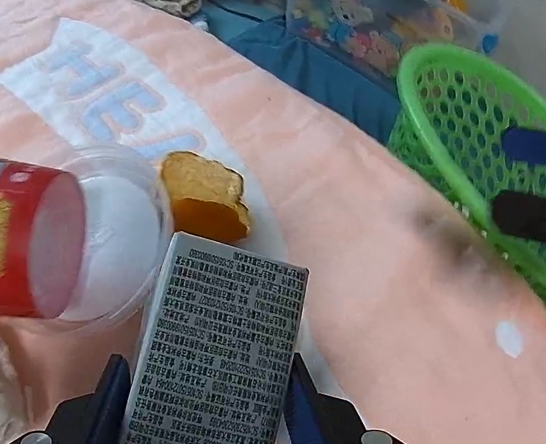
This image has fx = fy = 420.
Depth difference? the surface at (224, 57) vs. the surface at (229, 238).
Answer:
about 3.6 inches
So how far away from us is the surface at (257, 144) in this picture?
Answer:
about 9.6 inches
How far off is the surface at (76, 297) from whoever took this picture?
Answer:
about 6.8 inches
